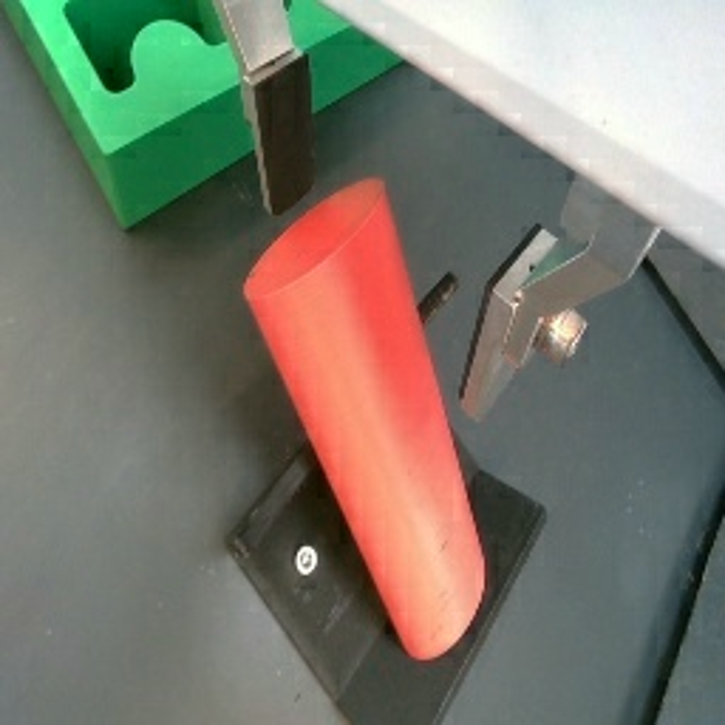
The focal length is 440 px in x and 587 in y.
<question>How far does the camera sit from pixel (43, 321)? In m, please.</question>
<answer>0.204m.</answer>
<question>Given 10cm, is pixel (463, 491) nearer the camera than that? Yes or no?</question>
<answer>No.</answer>
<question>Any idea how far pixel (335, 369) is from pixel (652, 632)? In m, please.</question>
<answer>0.271m.</answer>
